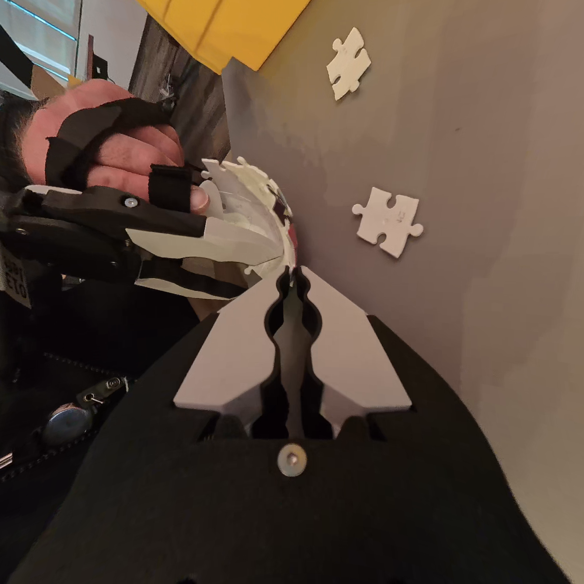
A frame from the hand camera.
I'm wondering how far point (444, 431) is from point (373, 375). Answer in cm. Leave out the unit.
2.0
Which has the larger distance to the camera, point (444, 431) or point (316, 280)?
point (316, 280)
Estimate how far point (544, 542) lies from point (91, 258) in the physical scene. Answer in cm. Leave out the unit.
24.0
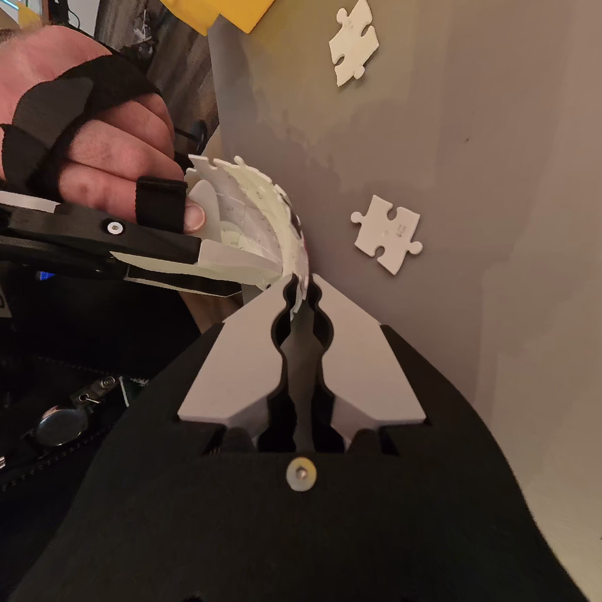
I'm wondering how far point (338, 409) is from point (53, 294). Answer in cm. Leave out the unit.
23.5
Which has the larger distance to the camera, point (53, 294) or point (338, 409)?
point (53, 294)
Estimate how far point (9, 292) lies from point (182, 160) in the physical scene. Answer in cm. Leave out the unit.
14.7
